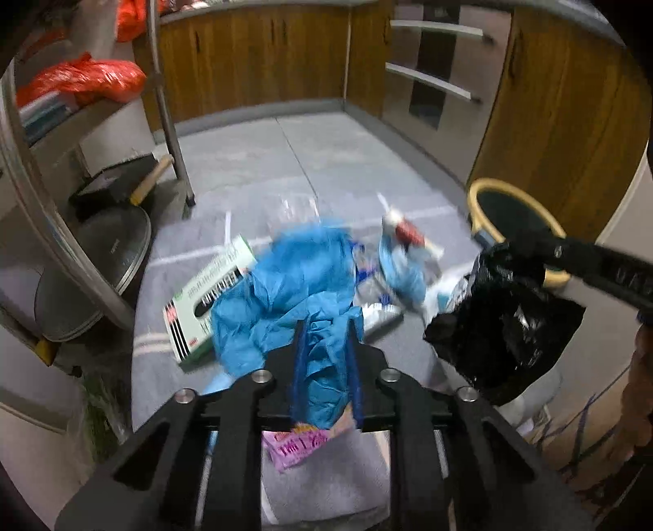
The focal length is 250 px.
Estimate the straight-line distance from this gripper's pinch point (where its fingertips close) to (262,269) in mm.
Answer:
64

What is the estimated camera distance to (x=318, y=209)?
374 millimetres

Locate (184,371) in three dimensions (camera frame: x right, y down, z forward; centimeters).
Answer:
(-14.1, 10.6, 21.2)

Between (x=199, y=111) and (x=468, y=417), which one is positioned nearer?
(x=468, y=417)

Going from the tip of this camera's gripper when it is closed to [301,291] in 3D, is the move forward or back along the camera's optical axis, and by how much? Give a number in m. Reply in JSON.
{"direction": "forward", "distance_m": 0.032}

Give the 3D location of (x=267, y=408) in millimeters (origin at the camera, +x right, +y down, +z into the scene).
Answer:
(-16, 42, 65)

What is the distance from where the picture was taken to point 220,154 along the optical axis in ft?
3.254

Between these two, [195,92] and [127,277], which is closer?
[127,277]

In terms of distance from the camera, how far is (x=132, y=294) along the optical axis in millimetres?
293

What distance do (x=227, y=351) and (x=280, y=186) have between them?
0.748 meters

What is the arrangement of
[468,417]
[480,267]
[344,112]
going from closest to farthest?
[468,417] → [480,267] → [344,112]

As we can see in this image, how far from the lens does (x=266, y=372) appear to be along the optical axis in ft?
0.256

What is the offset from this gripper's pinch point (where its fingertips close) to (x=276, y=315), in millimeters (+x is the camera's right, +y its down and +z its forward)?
(-30, -4, 29)

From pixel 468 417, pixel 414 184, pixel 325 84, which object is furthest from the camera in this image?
pixel 325 84

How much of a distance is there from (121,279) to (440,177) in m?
0.941

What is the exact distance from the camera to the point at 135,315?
27.3cm

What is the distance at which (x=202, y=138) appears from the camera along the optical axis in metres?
1.136

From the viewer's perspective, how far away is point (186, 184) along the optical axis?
65.8 centimetres

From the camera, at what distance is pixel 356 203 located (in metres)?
0.387

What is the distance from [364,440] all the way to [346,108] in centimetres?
164.3

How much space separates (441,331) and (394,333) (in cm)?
10.4

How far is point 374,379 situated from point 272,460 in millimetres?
151

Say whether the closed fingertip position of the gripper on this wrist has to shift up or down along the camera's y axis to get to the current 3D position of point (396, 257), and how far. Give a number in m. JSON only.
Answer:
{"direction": "up", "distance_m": 0.046}

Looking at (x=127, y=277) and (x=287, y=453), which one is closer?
(x=287, y=453)

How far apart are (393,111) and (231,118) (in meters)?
0.920

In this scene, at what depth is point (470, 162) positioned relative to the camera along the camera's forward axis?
2.037 ft

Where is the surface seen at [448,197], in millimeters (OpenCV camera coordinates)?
(438, -245, 776)
